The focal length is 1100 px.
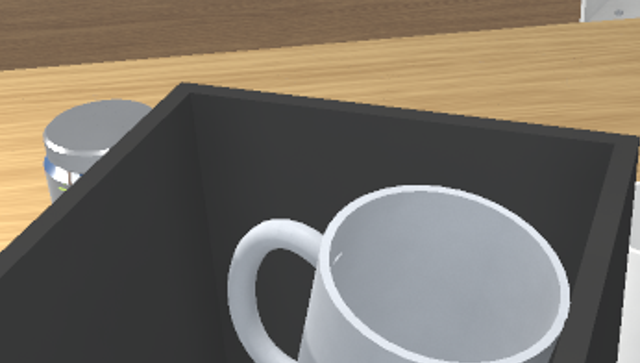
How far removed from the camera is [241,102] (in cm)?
47.4

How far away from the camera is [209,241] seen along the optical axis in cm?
52.1

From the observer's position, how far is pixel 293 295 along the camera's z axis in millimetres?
520

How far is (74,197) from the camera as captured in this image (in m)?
0.411

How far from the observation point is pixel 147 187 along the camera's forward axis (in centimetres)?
45.6

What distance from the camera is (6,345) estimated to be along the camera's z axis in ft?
1.240
